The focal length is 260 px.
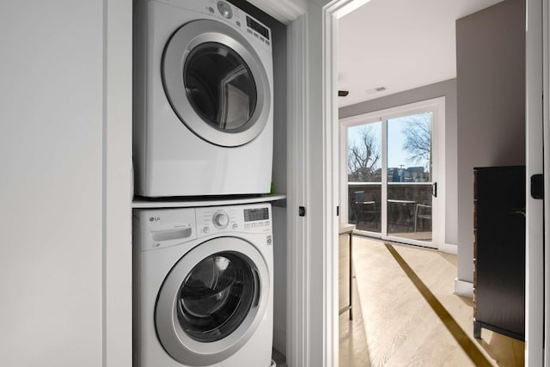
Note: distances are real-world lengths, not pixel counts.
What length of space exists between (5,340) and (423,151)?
4779 millimetres

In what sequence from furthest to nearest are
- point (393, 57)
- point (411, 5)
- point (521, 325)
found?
1. point (393, 57)
2. point (411, 5)
3. point (521, 325)

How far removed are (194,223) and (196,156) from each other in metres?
0.26

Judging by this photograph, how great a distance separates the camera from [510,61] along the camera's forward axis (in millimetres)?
2068

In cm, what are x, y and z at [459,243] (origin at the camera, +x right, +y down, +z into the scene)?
(173, 57, 242)

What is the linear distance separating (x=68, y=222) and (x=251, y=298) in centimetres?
80

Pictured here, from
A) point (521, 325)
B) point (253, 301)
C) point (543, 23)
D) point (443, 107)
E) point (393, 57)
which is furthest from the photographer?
point (443, 107)

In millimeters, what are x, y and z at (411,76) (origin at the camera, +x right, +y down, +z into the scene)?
(1956, -1543, 3691)

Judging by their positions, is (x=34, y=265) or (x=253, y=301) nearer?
(x=34, y=265)

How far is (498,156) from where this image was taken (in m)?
2.13

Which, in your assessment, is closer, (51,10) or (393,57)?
(51,10)

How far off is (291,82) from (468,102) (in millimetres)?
1888

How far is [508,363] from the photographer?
1489 mm

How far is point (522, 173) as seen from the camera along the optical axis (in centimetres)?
165

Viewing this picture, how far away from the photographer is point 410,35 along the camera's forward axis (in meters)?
2.65

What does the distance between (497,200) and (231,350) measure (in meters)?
1.91

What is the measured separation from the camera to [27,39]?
2.13 feet

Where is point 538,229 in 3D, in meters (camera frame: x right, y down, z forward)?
(0.84, 0.14, 0.82)

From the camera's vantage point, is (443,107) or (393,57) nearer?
(393,57)

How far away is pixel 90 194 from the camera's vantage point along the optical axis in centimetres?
74

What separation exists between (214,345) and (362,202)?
14.8ft

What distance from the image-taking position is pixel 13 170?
0.63 metres

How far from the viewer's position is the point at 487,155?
220 cm
